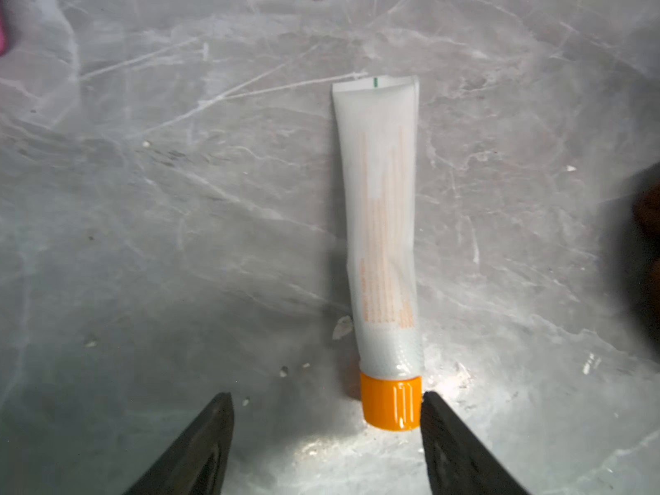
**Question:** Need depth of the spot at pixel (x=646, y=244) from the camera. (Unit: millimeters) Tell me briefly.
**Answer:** Its depth is about 177 mm.

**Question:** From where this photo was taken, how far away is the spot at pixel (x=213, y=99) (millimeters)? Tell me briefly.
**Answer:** I'd say 156 mm.

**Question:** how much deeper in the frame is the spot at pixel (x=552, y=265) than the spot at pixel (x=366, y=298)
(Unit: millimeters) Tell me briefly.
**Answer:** The spot at pixel (x=552, y=265) is 34 mm farther back.

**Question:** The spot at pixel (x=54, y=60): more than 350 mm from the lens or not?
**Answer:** No.

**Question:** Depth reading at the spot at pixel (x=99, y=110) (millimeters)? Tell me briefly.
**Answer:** That's 147 mm.

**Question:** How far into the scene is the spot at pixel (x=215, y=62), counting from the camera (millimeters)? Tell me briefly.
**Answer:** 159 mm or so.

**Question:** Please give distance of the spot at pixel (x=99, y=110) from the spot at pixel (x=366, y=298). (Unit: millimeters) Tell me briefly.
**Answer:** Straight line: 166 mm.

